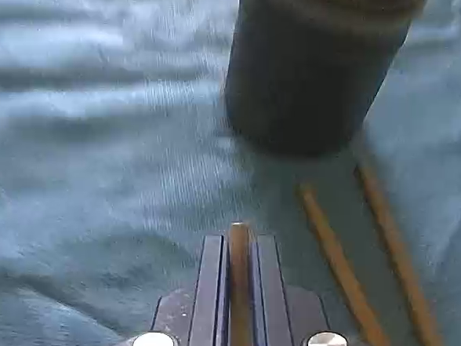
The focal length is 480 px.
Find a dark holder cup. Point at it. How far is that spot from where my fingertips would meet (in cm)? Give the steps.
Where the fingertips would meet: pixel (239, 251), depth ~ 13.1 cm
Dark holder cup: pixel (311, 53), depth ~ 18.5 cm
Ahead = object depth - fingertip depth = 18.5 - 13.1 = 5.4 cm
Right of the fingertips ~ 2.8 cm
Down from the fingertips ~ -6.3 cm
Total distance = sqrt(ahead**2 + right**2 + down**2) = sqrt(5.4**2 + 2.8**2 + (-6.3)**2) = 8.8 cm
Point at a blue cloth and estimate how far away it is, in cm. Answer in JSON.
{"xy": [1, 156], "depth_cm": 21.7}
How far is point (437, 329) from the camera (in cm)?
19.0
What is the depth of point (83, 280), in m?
0.19
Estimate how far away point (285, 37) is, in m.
0.18
